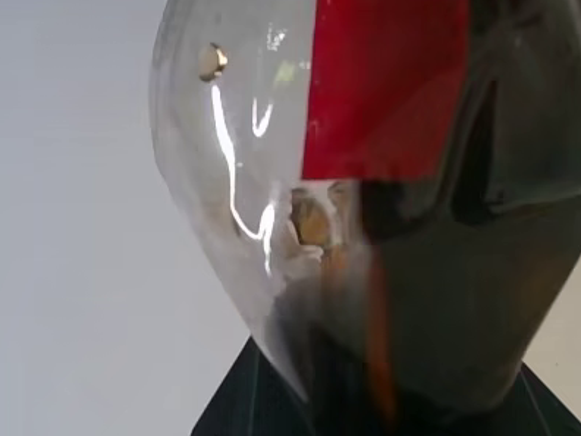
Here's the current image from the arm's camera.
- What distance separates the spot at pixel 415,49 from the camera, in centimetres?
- Approximately 6.8 centimetres.
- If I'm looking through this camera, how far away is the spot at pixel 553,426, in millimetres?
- I'd estimate 68 millimetres.
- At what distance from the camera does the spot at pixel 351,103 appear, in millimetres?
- Depth: 69 millimetres.
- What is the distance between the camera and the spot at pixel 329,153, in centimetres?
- Depth: 7.0 centimetres.
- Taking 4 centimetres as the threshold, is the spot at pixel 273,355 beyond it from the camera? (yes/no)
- yes
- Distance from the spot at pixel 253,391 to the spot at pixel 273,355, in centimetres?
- Just about 0.6 centimetres.
